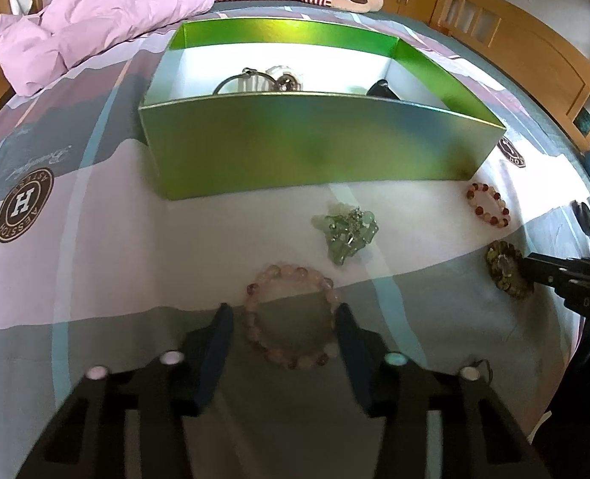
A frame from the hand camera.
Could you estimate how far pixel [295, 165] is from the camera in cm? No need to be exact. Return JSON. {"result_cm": 16}
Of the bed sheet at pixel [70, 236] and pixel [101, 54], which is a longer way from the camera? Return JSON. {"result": "pixel [101, 54]"}
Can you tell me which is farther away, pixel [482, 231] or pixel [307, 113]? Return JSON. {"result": "pixel [482, 231]"}
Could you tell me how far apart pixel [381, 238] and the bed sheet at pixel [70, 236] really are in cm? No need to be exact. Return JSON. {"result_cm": 22}
